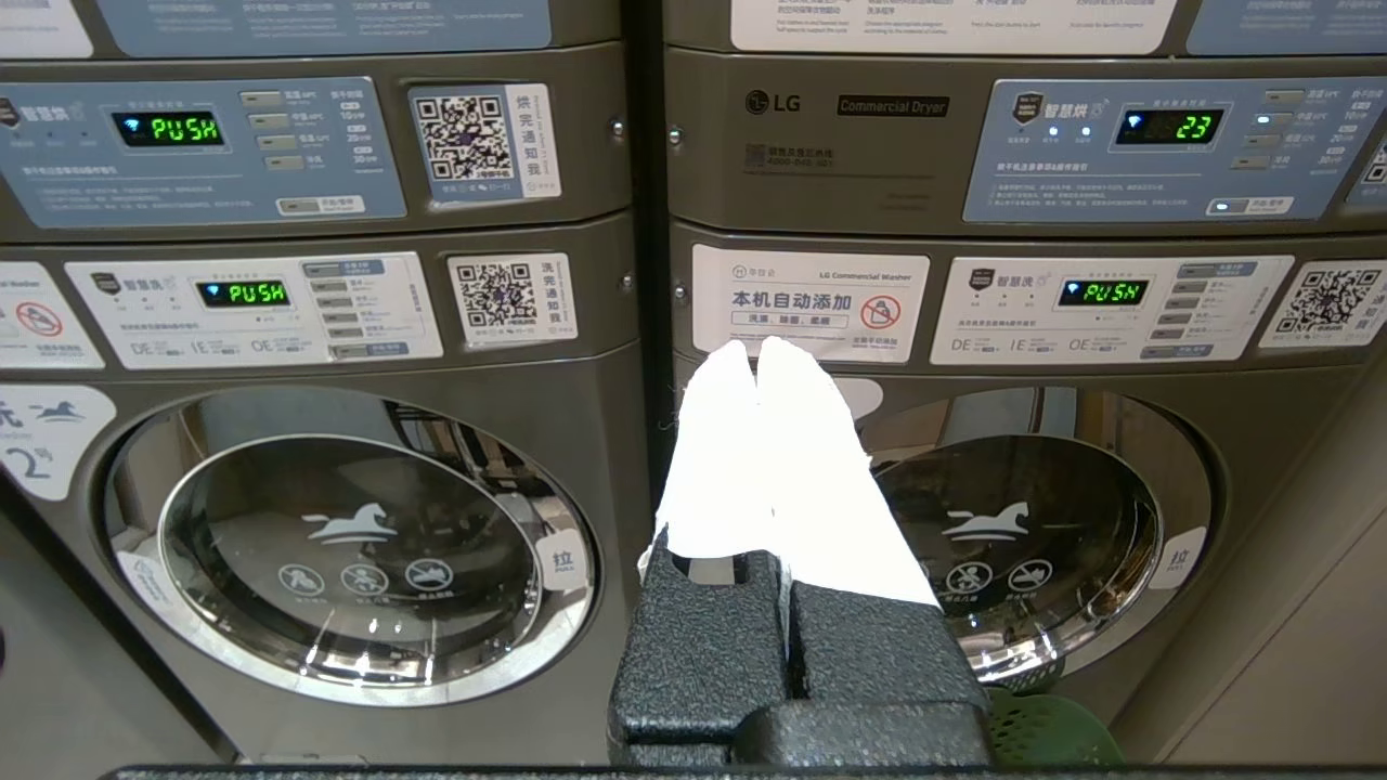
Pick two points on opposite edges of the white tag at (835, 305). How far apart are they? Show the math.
True size ≈ 18.7 cm
Edge pixels: (693, 299), (919, 310)
Size in pixels = √((919 - 693)² + (310 - 299)²) = 226 px
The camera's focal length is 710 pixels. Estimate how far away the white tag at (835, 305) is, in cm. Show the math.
Depth = focal length × true size / size in pixels = 710 × 18.7 / 226 = 58.7 cm
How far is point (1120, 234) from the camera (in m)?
0.539
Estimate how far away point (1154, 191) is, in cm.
51.8
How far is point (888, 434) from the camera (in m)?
0.673
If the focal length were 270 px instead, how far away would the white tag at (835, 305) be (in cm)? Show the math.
Depth = focal length × true size / size in pixels = 270 × 18.7 / 226 = 22.3 cm
